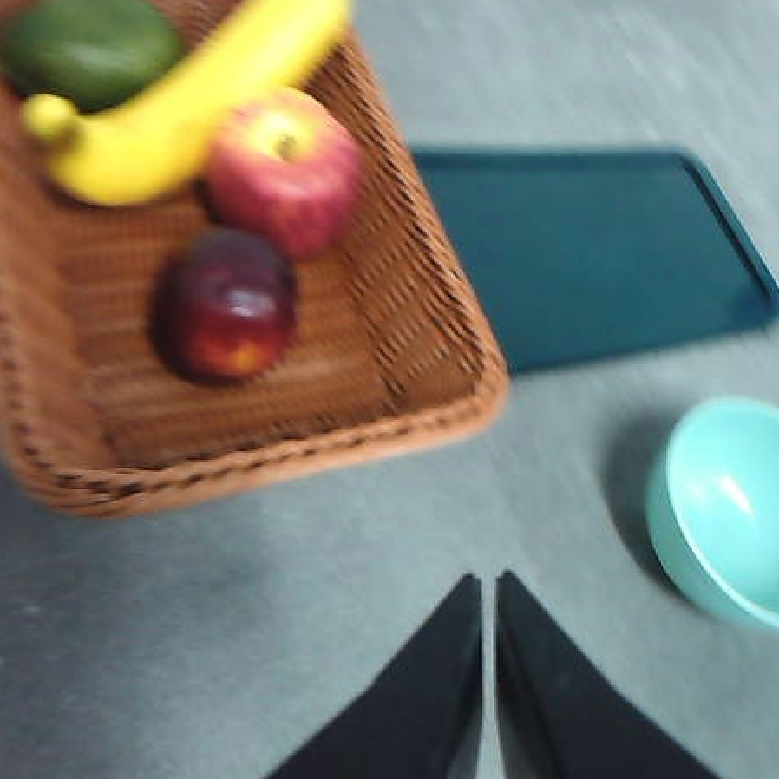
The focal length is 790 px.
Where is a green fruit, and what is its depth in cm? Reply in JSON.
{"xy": [89, 42], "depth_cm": 36.1}
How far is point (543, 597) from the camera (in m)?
0.38
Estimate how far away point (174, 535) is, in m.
0.33
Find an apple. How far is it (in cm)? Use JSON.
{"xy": [283, 169], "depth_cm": 34.9}
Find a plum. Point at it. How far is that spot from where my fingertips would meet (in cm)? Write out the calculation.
Where the fingertips would meet: pixel (496, 596), depth: about 12.3 cm
Plum: pixel (226, 302), depth: about 31.2 cm
Forward = object depth - fingertip depth = 31.2 - 12.3 = 18.9 cm
Right of the fingertips: about -10.5 cm
Down from the fingertips: about -7.1 cm
Distance = sqrt(forward^2 + right^2 + down^2) = sqrt(18.9^2 + (-10.5)^2 + (-7.1)^2) = 22.8 cm
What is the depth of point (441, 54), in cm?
55.3
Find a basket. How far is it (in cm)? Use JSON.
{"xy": [427, 337], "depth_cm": 37.7}
